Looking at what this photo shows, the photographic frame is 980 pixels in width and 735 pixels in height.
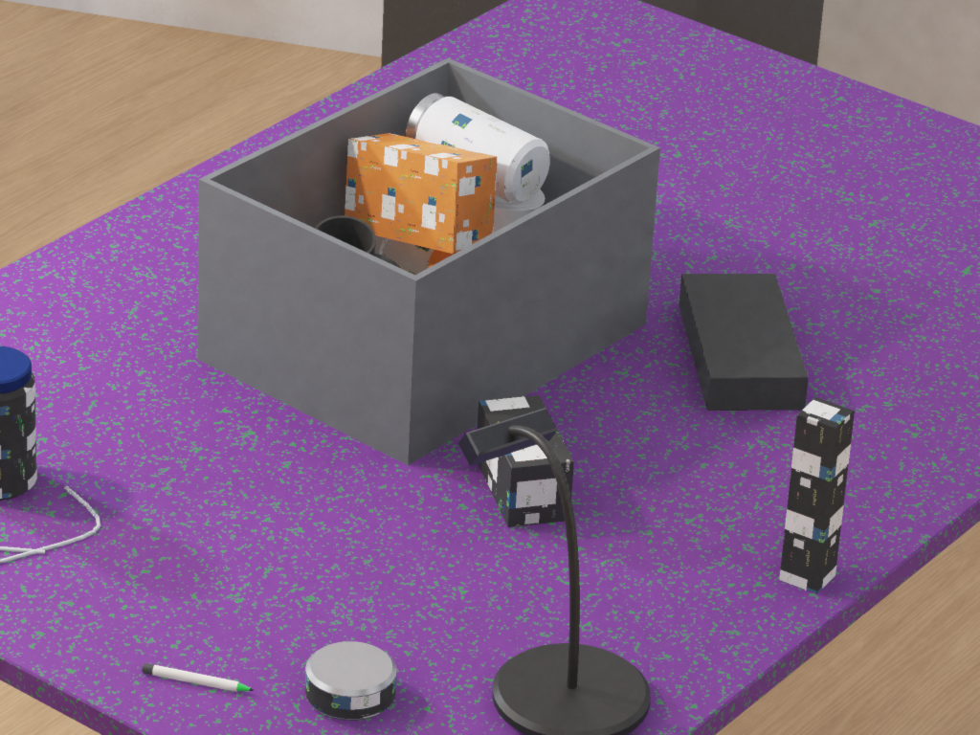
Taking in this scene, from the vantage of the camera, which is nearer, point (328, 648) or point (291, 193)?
point (328, 648)

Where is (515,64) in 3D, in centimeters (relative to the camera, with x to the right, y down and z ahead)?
(3.2, -37.8, 459.4)

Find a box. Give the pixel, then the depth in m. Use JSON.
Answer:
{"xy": [523, 470], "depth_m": 3.676}

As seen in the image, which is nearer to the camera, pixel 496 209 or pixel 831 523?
pixel 831 523

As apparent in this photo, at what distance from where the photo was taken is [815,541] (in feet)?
11.826

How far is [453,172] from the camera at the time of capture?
389.5 centimetres

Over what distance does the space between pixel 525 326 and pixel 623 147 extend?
0.243 metres

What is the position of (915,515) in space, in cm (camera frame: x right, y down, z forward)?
(43.4, 15.1, 376.3)

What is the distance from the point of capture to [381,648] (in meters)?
3.521

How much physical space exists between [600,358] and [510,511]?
0.352m

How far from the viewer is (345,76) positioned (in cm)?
646.4

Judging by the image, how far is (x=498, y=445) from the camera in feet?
11.185

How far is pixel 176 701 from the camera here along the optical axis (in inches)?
135.15

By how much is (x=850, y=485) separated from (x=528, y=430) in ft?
1.754

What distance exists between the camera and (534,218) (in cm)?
381.0

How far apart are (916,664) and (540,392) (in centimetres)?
128.1

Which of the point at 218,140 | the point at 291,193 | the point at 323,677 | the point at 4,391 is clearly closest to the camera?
the point at 323,677

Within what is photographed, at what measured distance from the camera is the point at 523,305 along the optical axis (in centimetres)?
385.5
